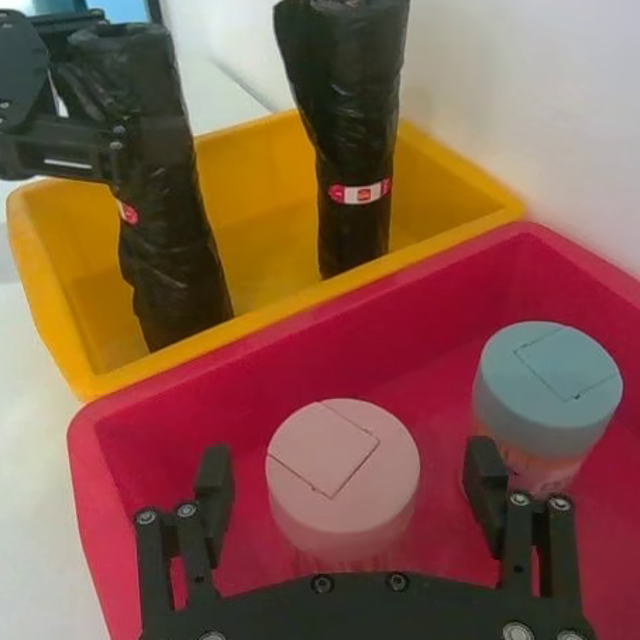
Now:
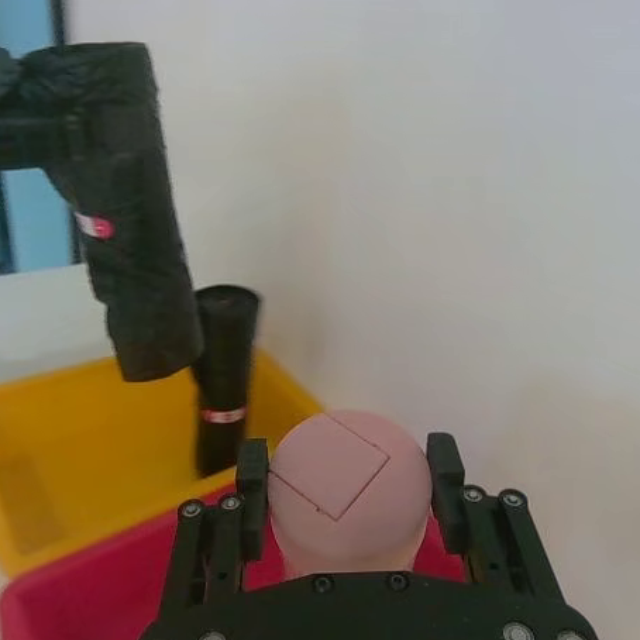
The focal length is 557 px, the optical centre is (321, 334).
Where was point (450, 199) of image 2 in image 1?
out of view
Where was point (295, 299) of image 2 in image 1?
[456, 18]
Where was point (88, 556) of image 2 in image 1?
[182, 377]
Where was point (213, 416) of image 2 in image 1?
[344, 194]
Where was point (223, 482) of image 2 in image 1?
[365, 281]
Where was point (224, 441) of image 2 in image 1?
[360, 235]
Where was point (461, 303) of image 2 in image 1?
out of view
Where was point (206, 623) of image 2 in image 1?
on the gripper
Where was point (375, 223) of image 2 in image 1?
out of view
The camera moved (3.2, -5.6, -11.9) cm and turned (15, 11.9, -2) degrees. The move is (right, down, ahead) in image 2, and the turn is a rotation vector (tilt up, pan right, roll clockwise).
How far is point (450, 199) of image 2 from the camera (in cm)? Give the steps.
Same point in image 1: out of view, so can't triangulate
Estimated depth ≈ 30.9 cm
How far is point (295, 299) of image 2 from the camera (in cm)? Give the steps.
Same point in image 1: (456, 18)
Lens distortion: small
Corrected for the turn = (456, 18) rotated by (-15, -11.9, 2) degrees = (337, 197)
Parallax in y = 197 − 299 = -102 px
Pixels from centre = 197 − 334 = -137 px
Depth = (focal length × move down − pixels from centre × move ahead) / parallax = (557 × (-5.6) − (-137) × (-11.9)) / (-102) = (-3119.2 − 1630.3) / (-102) = -4749.5 / (-102) = 46.6 cm
